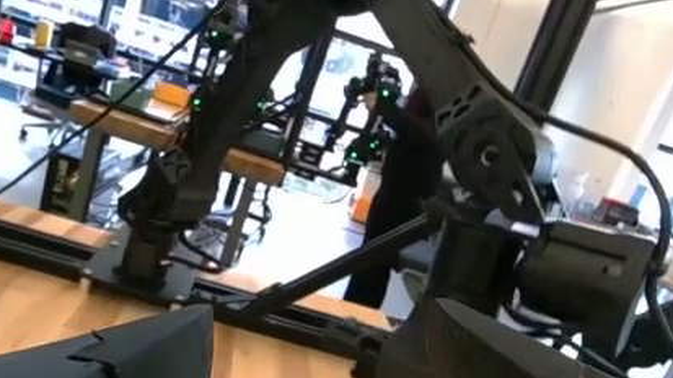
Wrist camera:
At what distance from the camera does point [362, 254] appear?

around 62.6 centimeters

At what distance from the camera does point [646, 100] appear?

around 412.3 centimeters

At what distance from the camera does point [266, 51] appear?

around 50.8 centimeters

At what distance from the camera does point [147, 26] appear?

around 396.7 centimeters

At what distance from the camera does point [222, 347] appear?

around 56.4 centimeters

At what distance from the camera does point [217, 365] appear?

around 52.4 centimeters

